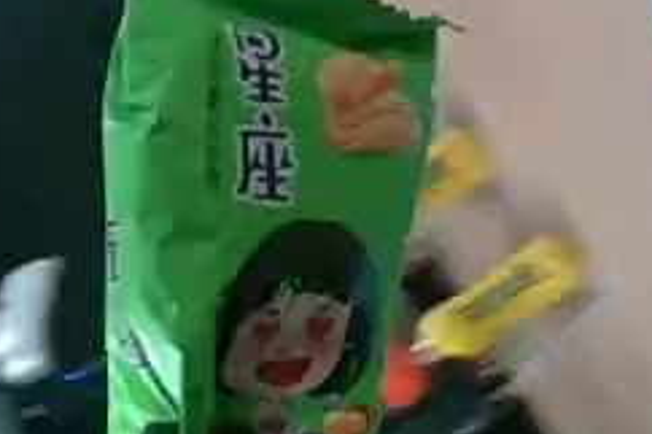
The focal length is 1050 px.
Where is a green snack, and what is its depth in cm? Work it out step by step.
Pixel: (268, 101)
Opposite edges: (110, 229), (399, 259)
Span in the image = sqrt((399 - 110)^2 + (259 - 229)^2) = 291 px
Real span ≈ 4.2 cm
Distance = focal length * real span / span in the image = 1050 * 4.2 / 291 = 15.2 cm
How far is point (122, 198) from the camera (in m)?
0.146
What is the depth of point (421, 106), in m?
0.154
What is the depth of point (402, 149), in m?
0.153
